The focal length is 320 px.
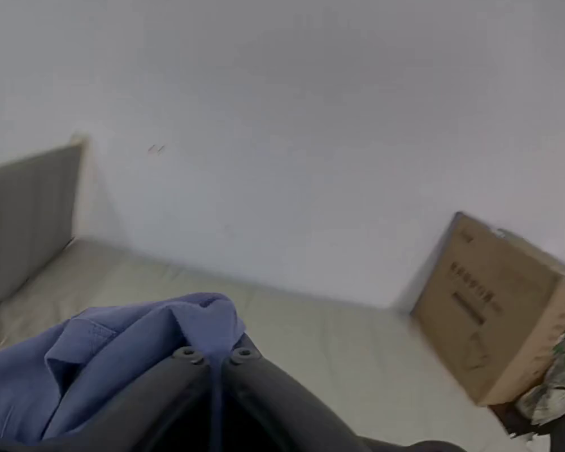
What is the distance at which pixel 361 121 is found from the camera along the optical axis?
1.104 meters

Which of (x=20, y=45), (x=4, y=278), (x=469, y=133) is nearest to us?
(x=4, y=278)

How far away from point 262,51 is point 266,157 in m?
0.371

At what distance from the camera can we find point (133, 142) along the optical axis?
100.4cm

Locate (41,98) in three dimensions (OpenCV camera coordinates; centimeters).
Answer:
(-87.1, -46.3, 87.6)

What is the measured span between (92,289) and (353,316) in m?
0.946

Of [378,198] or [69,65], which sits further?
[378,198]

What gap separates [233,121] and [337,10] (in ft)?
1.806

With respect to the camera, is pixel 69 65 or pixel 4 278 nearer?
pixel 4 278

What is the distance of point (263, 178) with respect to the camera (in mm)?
1122

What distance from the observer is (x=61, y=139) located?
947 mm

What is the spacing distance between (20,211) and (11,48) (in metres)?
0.753

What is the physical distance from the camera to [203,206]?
1125 millimetres

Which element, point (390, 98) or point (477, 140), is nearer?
point (390, 98)

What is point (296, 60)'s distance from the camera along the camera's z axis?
0.995 m

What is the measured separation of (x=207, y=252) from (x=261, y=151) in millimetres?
429

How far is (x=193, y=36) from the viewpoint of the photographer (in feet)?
2.992

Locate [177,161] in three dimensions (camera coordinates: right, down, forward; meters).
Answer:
(-0.361, -0.224, 1.053)

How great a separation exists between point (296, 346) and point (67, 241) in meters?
0.861

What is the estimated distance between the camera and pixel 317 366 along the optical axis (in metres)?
0.887

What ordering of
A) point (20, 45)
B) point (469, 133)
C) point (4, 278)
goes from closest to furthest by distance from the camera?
1. point (4, 278)
2. point (20, 45)
3. point (469, 133)

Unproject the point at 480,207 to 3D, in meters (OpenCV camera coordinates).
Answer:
(0.914, -0.061, 1.313)

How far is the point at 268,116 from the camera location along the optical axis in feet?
3.442
